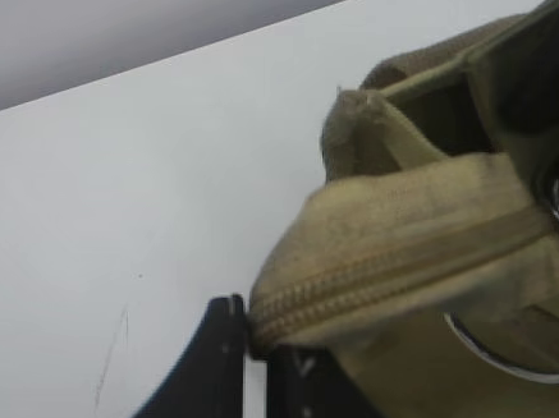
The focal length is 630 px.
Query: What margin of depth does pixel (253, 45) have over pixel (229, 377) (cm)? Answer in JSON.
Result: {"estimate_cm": 42.2}
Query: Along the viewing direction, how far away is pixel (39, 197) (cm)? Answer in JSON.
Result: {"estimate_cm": 39.7}
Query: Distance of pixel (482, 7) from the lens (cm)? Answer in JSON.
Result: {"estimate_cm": 55.0}
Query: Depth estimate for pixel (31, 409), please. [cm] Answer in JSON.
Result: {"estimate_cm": 30.5}
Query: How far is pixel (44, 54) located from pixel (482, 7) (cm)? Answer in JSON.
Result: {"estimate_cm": 36.8}
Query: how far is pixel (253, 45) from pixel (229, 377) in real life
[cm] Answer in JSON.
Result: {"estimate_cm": 45.1}
